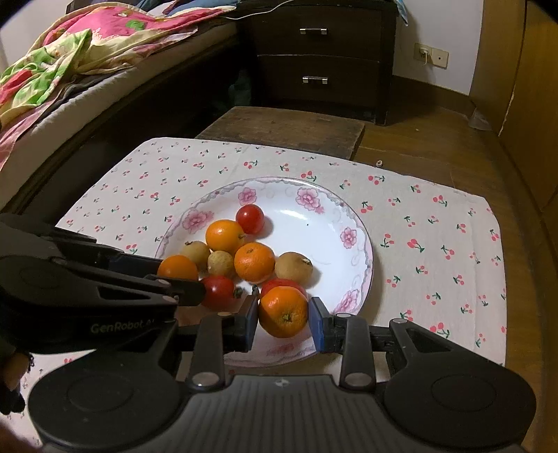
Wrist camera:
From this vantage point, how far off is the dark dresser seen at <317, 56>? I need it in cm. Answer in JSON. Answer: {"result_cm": 74.1}
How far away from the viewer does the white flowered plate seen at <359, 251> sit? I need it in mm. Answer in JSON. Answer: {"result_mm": 204}
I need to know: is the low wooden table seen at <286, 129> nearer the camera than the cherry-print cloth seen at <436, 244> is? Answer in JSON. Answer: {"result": false}
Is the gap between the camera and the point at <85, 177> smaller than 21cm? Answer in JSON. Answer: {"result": false}
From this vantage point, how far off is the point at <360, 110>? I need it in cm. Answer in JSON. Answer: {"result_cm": 87.5}
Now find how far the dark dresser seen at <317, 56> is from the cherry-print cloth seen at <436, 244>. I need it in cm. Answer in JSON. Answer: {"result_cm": 83.6}
